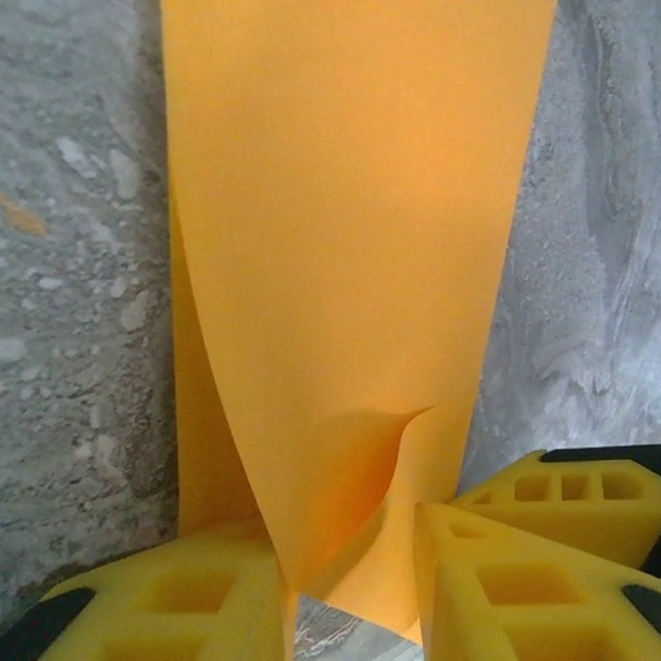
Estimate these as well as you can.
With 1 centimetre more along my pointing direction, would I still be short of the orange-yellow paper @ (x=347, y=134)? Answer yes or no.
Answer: yes
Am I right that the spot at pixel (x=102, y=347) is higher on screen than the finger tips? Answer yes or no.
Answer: yes
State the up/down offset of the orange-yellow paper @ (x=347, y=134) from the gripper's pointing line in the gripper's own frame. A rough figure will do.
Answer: up: 6 centimetres
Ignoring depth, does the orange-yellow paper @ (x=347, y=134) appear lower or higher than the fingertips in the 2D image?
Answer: higher
